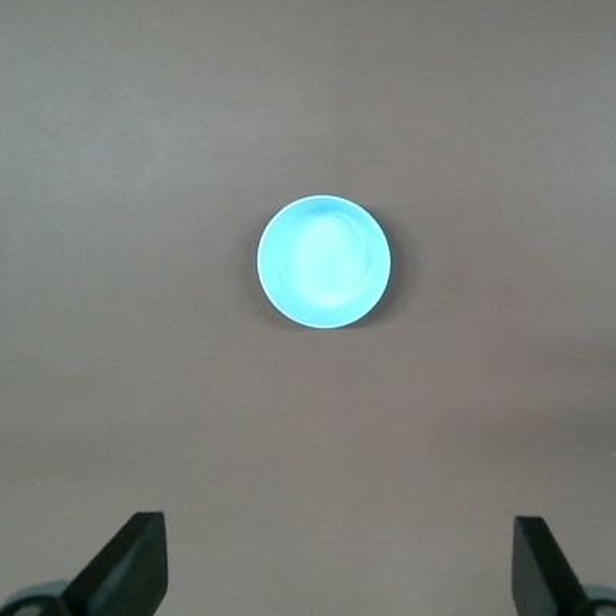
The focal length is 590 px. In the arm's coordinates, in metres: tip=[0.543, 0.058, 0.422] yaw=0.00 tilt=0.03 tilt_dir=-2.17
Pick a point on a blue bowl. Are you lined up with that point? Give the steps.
Blue bowl: at (325, 256)
Going straight down, the gripper lands at: (376, 315)
Error right in the image ≈ -0.048 m
Error up in the image ≈ 0.058 m
Image right, in the arm's axes = (cos(yaw), sin(yaw)) = (cos(0.00), sin(0.00)) = (1.000, 0.000)
Image up, in the arm's axes = (-sin(yaw), cos(yaw)) = (0.000, 1.000)
Move = error right · image right + error up · image up = -0.048 · (1.000, 0.000) + 0.058 · (0.000, 1.000) = (-0.048, 0.058) m
Target = tip + move = (0.543, 0.058) + (-0.048, 0.058) = (0.495, 0.116) m
Distance to move = √((-0.048)² + 0.058²) = 0.075 m
Lined up (within 0.02 m)? 0.075 ≥ 0.02, so no
